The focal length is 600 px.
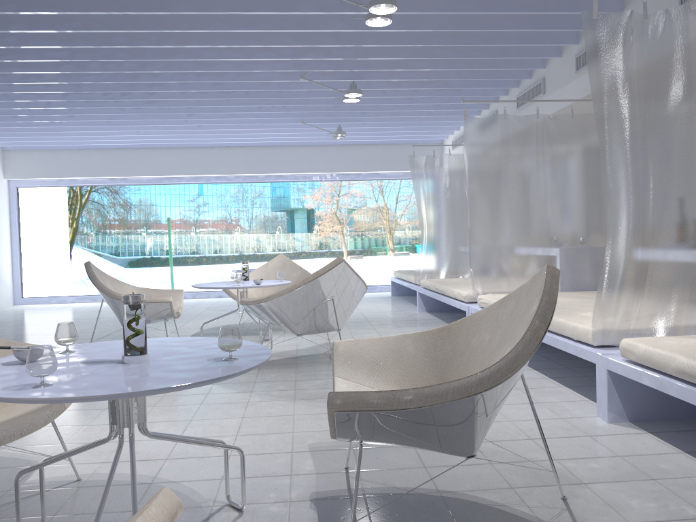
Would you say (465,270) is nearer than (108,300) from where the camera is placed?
No

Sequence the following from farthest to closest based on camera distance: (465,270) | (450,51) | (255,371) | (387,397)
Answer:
(465,270), (450,51), (255,371), (387,397)

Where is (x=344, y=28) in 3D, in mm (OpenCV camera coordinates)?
(-23, -1761, 4559)

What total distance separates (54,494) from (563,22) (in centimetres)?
460

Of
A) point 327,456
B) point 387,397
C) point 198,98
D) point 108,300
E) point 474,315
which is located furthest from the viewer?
point 198,98

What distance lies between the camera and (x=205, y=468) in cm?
230

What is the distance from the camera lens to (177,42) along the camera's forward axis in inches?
189

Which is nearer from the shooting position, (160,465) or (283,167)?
(160,465)

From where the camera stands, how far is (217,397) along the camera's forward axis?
3.37m

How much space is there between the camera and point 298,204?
1159cm

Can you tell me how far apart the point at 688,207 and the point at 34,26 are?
4.42m

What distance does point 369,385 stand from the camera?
2.17m

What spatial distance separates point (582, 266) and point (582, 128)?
1146mm

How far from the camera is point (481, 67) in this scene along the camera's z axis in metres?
5.71

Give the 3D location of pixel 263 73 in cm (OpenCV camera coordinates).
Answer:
(-83, -184, 590)

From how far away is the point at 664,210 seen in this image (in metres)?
2.78

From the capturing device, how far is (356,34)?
16.1 ft

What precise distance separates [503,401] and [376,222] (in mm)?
10131

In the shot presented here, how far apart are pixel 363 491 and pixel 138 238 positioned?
403 inches

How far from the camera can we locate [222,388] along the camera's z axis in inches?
141

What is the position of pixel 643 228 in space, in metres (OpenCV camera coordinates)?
(1.36, -0.15, 2.78)

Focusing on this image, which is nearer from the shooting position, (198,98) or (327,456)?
(327,456)

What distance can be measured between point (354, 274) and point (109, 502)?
2395mm
